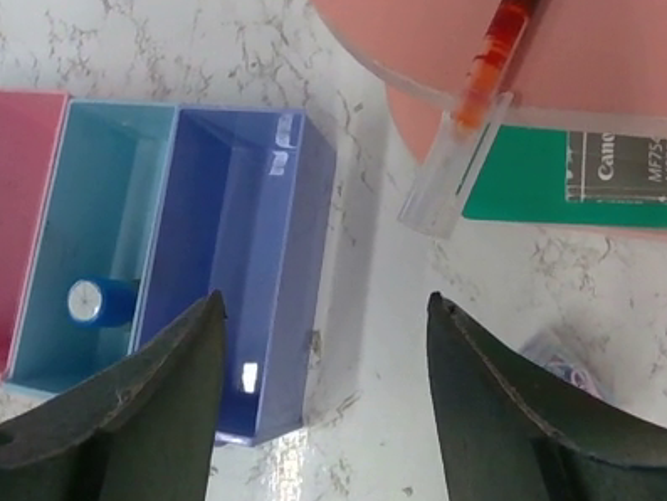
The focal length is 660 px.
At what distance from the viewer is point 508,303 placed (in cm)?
35.9

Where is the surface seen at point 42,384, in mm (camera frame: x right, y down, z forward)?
(-161, 74, 365)

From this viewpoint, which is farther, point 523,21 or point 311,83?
point 311,83

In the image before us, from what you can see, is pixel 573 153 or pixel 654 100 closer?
pixel 654 100

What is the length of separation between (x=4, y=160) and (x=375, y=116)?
0.243 meters

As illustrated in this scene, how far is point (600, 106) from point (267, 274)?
0.848ft

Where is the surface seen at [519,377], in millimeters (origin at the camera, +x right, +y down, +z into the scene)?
(27, 18, 96)

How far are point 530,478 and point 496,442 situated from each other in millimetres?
14

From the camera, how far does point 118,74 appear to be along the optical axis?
0.459 metres

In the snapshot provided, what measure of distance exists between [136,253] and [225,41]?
153 mm

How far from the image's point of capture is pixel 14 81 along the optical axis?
19.15 inches

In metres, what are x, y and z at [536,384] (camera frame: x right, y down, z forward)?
(0.029, 0.019, 0.094)

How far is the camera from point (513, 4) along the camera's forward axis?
0.571 ft

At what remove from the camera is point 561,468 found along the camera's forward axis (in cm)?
6.4

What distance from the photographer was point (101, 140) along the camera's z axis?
40.4 cm

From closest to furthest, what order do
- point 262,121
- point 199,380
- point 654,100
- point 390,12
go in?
point 199,380
point 654,100
point 390,12
point 262,121

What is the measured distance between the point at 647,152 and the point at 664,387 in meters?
0.118

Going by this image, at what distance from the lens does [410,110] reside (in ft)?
1.184

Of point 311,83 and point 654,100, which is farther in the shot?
point 311,83

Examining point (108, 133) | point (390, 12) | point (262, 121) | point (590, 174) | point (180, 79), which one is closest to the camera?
point (390, 12)

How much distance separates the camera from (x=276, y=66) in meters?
0.423

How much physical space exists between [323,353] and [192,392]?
273 mm

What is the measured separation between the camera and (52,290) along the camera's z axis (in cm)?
38.0
